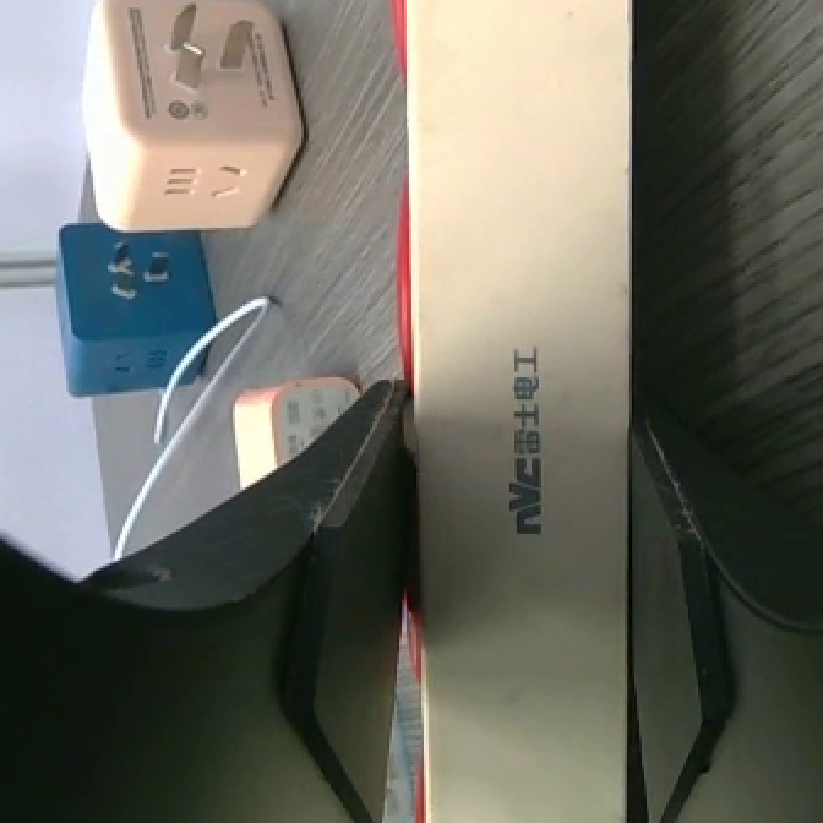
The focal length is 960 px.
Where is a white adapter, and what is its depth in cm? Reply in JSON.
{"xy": [194, 126], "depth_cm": 28.2}
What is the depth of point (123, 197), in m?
0.295
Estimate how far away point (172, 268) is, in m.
0.432
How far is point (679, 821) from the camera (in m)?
0.091
